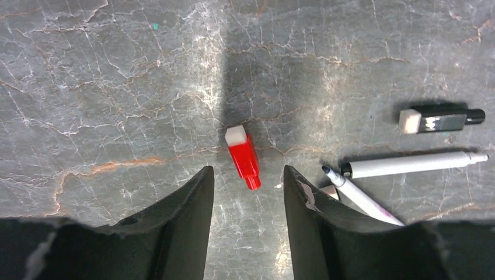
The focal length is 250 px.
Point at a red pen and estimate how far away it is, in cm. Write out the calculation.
Position in the image: (241, 149)
Endpoints: (233, 161), (255, 154)
Apparent size = sqrt((255 - 233)**2 + (161 - 154)**2) = 23 px
Physical size ~ 1.4 cm
Distance = focal length * physical size / apparent size = 250 * 1.4 / 23 = 15.2 cm
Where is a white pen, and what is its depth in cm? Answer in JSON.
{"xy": [342, 183], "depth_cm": 15.8}
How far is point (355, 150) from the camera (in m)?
0.155
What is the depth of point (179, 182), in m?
0.174
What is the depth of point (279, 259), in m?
0.203
